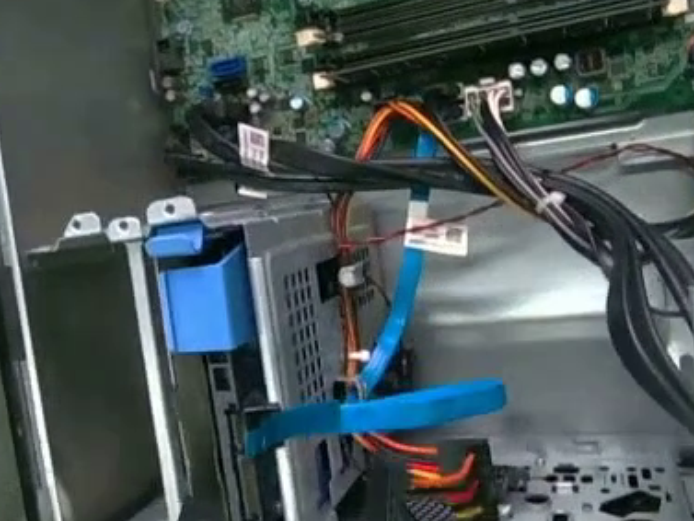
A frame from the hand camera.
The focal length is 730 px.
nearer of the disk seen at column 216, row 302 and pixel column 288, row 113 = The disk seen at column 216, row 302.
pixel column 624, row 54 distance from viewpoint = 0.31 m.
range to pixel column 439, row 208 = 0.30 m.
